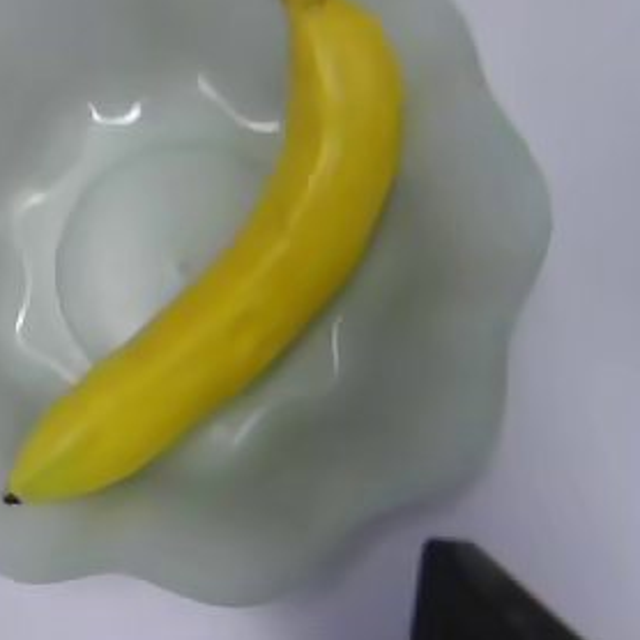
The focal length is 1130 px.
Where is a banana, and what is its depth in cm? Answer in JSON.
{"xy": [295, 249], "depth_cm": 34.0}
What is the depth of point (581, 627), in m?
0.36
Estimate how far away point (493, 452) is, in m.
0.36
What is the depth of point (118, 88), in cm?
38.2
